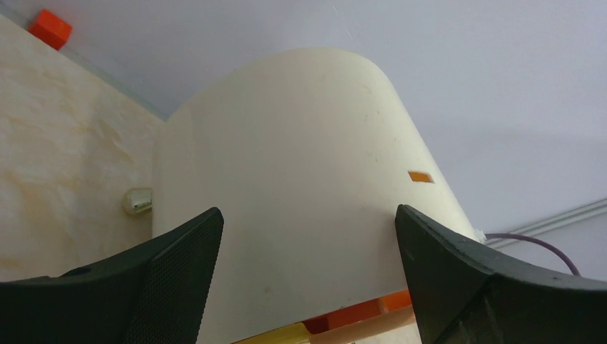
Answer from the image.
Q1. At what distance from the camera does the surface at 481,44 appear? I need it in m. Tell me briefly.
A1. 0.407 m or so.

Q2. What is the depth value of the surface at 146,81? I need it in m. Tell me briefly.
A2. Roughly 0.370 m from the viewpoint.

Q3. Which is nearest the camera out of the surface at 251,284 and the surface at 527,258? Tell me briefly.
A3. The surface at 251,284.

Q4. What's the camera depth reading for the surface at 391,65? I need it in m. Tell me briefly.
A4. About 0.410 m from the camera.

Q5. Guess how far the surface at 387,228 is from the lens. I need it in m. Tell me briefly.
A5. Around 0.144 m.

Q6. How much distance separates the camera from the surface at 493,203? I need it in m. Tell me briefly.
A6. Looks like 0.791 m.

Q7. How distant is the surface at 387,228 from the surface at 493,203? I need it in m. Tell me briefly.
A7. Estimated: 0.784 m.

